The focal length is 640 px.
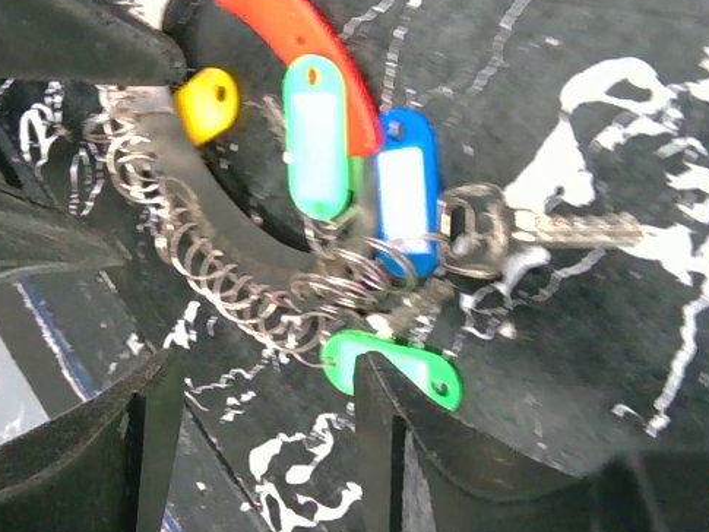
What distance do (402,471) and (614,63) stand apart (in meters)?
0.115

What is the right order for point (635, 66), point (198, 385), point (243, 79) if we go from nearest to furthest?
point (635, 66) < point (243, 79) < point (198, 385)

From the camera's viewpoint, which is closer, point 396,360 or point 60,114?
point 396,360

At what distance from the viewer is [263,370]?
0.245 m

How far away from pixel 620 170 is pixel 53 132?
256 mm

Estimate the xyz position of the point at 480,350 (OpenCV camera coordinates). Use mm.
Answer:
(36, 25, 188)

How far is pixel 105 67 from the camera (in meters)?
0.178

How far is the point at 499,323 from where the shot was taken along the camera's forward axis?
18.3 cm

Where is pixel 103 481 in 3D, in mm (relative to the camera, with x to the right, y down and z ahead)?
(-33, 29, 80)

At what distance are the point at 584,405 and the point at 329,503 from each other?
0.359 feet

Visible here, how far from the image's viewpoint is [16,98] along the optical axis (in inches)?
12.28

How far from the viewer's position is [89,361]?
33.0cm

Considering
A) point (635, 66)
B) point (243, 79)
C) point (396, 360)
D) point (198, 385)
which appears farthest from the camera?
point (198, 385)

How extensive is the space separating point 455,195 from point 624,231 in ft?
0.147

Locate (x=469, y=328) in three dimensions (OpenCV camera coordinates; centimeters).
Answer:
(3.3, 1.8, 18.9)

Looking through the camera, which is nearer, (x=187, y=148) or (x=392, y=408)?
(x=392, y=408)

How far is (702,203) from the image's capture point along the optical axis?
0.486ft

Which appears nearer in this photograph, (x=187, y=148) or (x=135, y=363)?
(x=187, y=148)

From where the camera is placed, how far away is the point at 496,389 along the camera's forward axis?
0.188 meters

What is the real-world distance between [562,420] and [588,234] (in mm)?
52

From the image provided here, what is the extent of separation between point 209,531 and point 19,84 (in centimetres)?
24.1

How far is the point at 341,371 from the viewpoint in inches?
8.39

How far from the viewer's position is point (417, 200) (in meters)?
0.185
